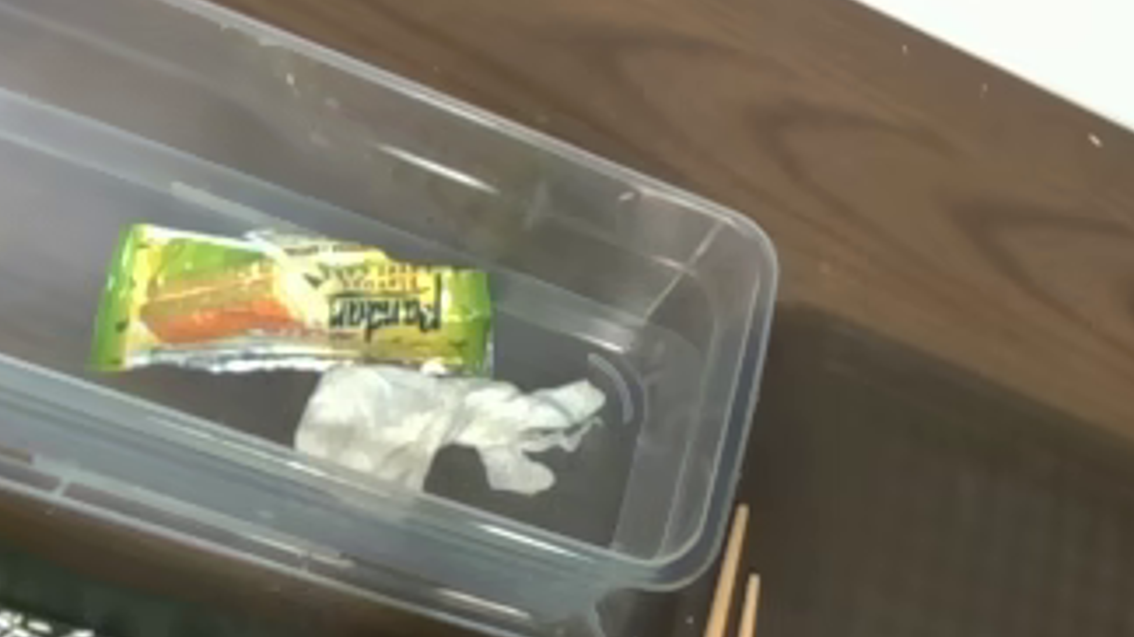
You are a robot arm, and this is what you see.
From end to end, how long is the snack wrapper? 13.2 cm
How far does the snack wrapper lie from the point of view of this shot? 40.9 cm
